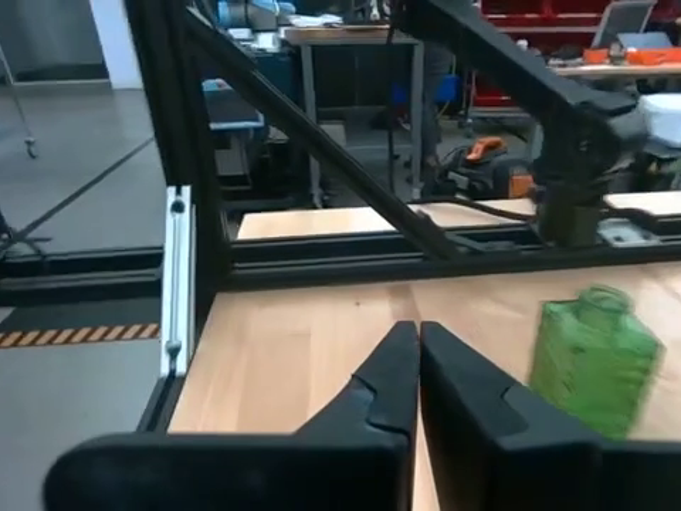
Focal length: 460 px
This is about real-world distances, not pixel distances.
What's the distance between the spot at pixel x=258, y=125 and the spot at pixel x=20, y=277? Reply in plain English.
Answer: Straight-line distance, the spot at pixel x=258, y=125 to the spot at pixel x=20, y=277: 1.989 m.
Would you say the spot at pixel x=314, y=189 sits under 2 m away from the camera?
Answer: No
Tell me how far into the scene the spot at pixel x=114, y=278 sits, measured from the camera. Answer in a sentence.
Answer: The depth of the spot at pixel x=114, y=278 is 0.441 m.
